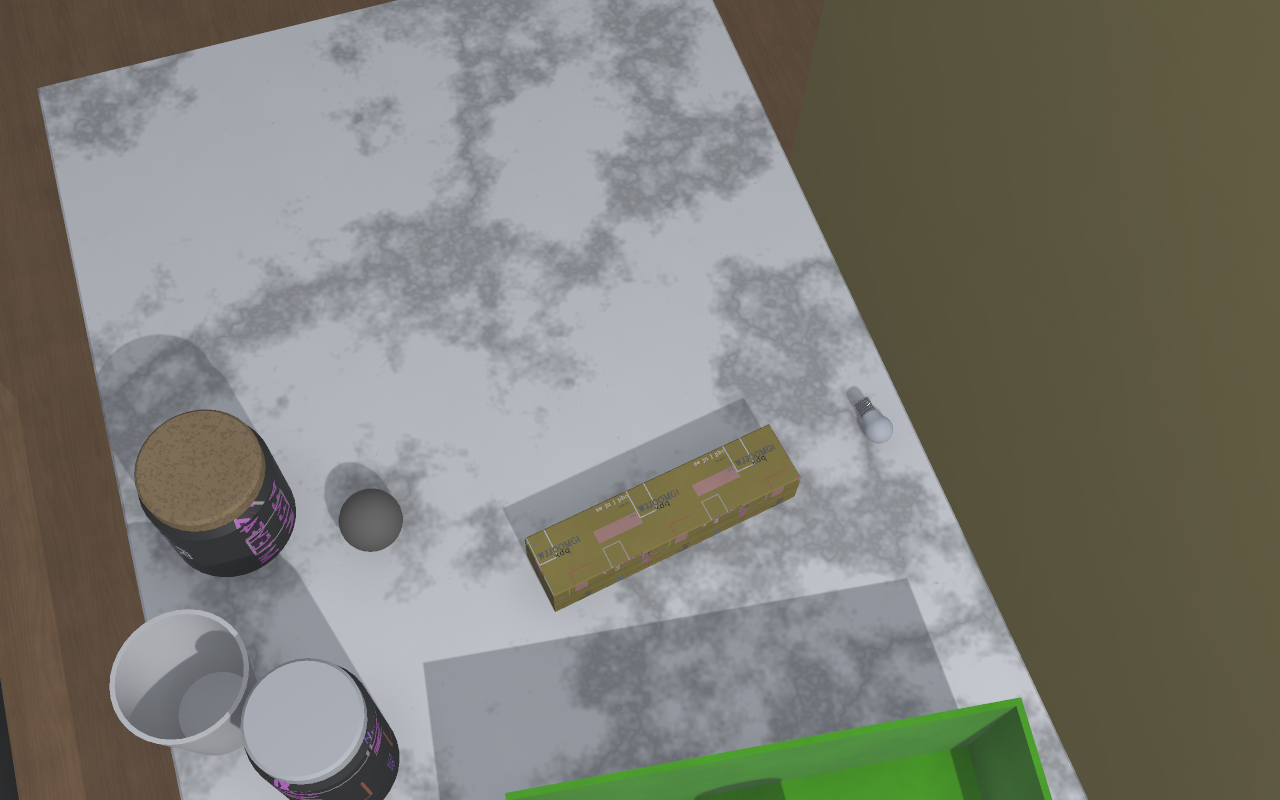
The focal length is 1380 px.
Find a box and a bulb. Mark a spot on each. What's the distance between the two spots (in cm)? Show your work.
Box: at (661, 517), depth ~ 92.3 cm
Bulb: at (874, 421), depth ~ 97.8 cm
Difference in the image plane ~ 16.5 cm
Depth difference = 97.8 - 92.3 = 5.5 cm
Total distance = sqrt(difference in the image plane**2 + depth difference**2) = sqrt(16.5**2 + 5.5**2) = 17.4 cm
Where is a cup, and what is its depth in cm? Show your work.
Location: (183, 682)
Edge pixels: (169, 746), (197, 610)
Size in pixels = sqrt((197 - 169)**2 + (746 - 610)**2) = 139 px
Actual size ~ 8.9 cm
Depth = focal length * actual size / size in pixels = 1380 * 8.9 / 139 = 88.4 cm
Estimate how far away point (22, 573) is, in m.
1.582
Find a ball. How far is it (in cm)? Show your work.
Location: (370, 520)
Edge pixels: (348, 542), (393, 497)
Size in pixels = sqrt((393 - 348)**2 + (542 - 497)**2) = 64 px
Actual size ~ 4.2 cm
Depth = focal length * actual size / size in pixels = 1380 * 4.2 / 64 = 90.6 cm
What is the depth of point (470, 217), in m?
1.063
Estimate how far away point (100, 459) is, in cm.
164.5
